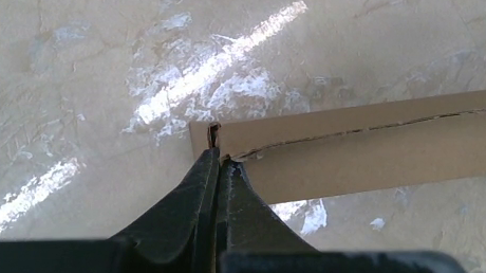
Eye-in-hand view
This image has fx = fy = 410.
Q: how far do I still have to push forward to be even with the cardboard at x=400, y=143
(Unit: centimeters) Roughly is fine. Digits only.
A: 1
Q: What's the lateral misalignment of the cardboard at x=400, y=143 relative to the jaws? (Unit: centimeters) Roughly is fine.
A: right by 7
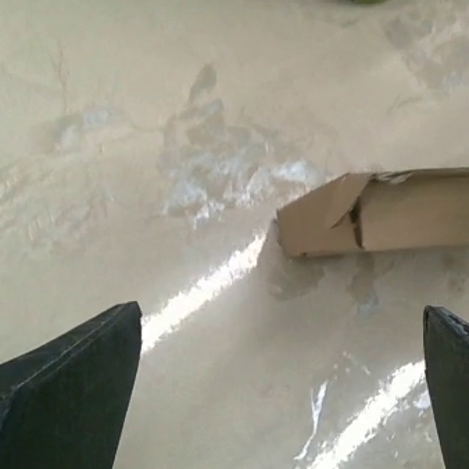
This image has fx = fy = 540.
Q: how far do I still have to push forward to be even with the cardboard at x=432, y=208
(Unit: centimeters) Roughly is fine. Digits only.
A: 7
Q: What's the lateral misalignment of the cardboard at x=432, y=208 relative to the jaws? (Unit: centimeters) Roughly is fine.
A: right by 6
